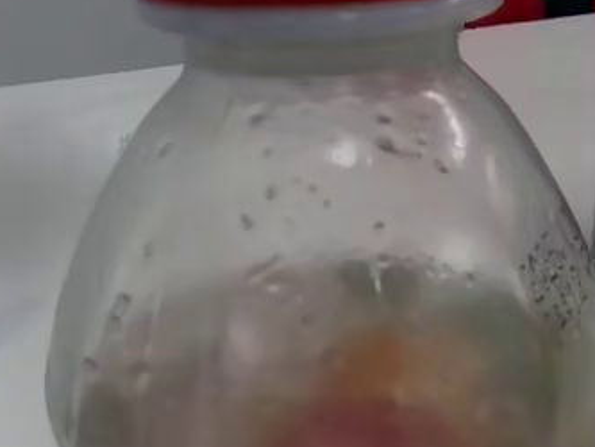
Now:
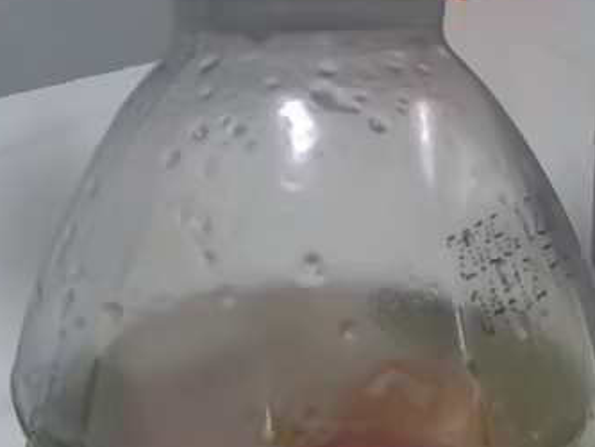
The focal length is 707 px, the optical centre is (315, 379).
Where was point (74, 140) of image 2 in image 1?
[42, 137]
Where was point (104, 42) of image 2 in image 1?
[80, 63]
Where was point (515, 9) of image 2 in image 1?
[497, 53]
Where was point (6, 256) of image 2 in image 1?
out of view
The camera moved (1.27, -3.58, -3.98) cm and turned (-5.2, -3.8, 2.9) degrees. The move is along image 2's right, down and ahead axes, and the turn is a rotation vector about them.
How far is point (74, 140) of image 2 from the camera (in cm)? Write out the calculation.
Match in image 1: (42, 137)
Lens distortion: small
Without the rotation = (42, 137) rotated by (5.2, 3.8, -2.9) degrees = (73, 83)
Parallax in y = 83 - 140 = -57 px
Pixels from centre = 83 - 379 = -296 px
Depth = (focal length * move down - pixels from centre * move ahead) / parallax = (707 * (-3.58) - (-296) * (-3.98)) / (-57) = (-2531.06 - 1178.08) / (-57) = -3709.14 / (-57) = 65.1 cm
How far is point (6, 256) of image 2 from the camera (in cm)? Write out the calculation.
Match in image 1: out of view, so can't triangulate
Depth by eye ≈ 49.7 cm
